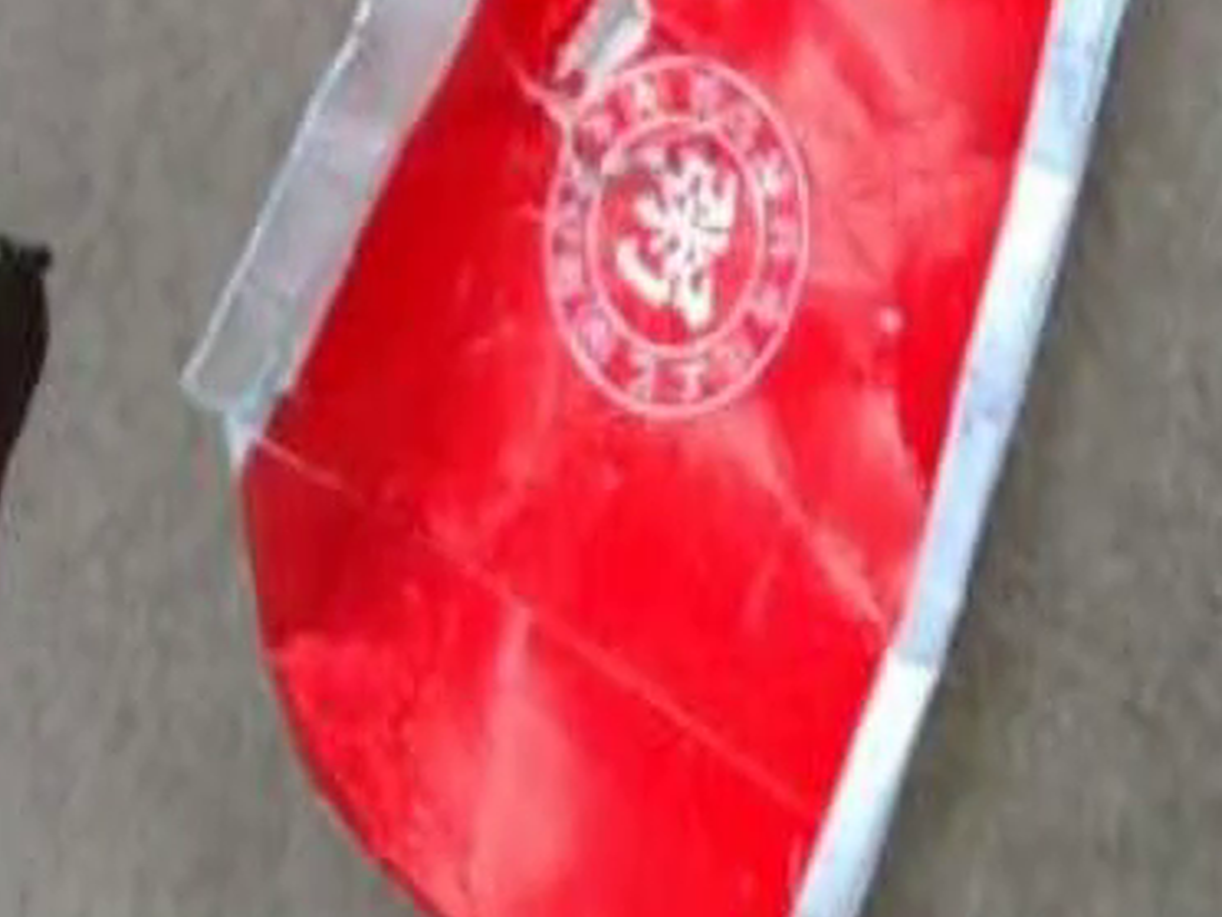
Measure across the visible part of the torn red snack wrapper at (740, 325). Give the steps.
Physical size ≈ 9.2 cm
Opposite edges: (284, 173), (1013, 416)
Size in pixels = √((1013 - 284)² + (416 - 173)²) = 768 px
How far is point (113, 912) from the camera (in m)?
0.281
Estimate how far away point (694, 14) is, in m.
0.215
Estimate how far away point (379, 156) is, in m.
0.204
